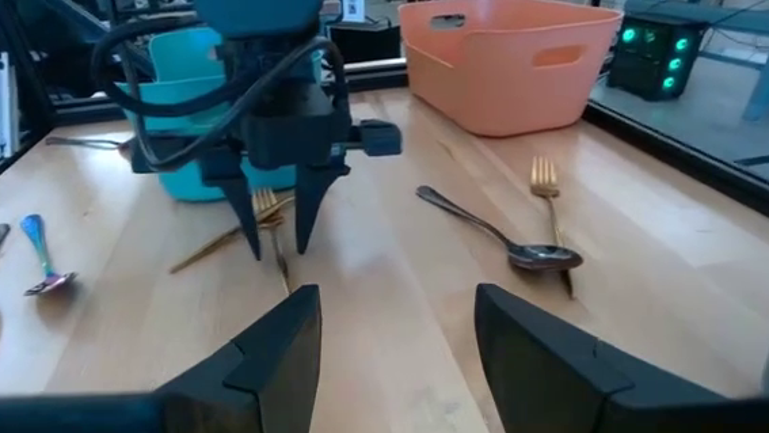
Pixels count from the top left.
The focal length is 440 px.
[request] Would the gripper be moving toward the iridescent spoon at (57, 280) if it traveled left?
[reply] Yes.
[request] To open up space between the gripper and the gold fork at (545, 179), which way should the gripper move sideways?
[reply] left
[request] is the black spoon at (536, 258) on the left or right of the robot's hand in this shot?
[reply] right
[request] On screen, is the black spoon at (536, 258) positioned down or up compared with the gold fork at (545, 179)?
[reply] down
